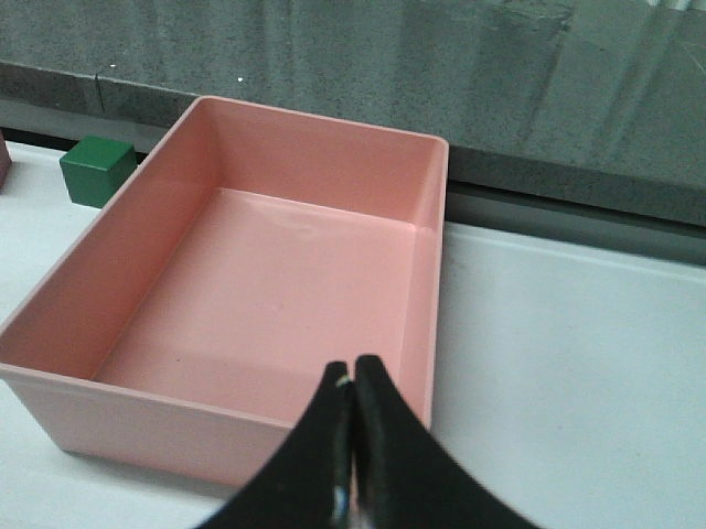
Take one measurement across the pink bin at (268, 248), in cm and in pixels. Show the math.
True span ≈ 24.0 cm
Edges: (61, 261), (435, 329)
Apparent span = √((435 - 61)² + (329 - 261)²) = 380 px
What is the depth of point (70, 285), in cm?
35.1
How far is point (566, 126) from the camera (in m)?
0.577
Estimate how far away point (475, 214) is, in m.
0.579
